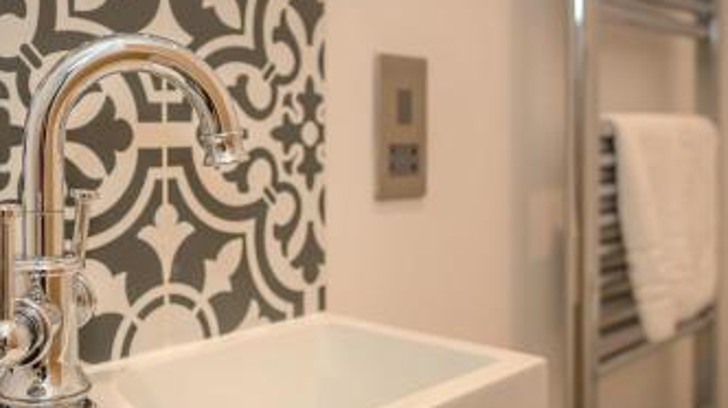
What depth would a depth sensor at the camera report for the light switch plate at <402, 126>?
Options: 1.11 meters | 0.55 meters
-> 1.11 meters
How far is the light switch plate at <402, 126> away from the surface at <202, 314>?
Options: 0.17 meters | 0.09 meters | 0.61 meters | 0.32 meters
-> 0.32 meters
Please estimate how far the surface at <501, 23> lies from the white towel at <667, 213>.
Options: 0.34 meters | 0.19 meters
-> 0.34 meters
